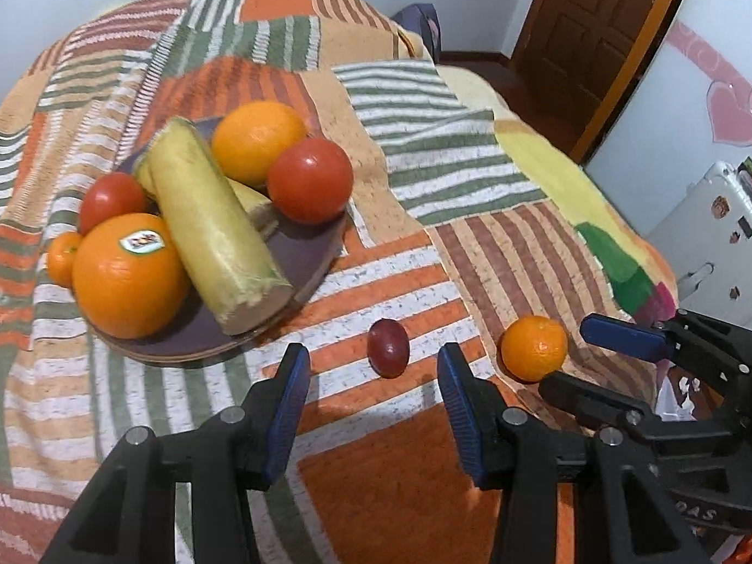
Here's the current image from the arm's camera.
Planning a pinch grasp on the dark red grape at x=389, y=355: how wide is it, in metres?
About 0.020 metres across.
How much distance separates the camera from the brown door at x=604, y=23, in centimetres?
It's roughly 107.7 centimetres from the lens.
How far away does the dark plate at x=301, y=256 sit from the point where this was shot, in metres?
Roughly 0.180 metres.
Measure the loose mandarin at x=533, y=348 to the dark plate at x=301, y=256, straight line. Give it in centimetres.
Approximately 13.1 centimetres.
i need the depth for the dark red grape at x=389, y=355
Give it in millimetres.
The dark red grape at x=389, y=355 sits about 149 millimetres away.
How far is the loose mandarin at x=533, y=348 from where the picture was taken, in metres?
I'd say 0.152 metres.
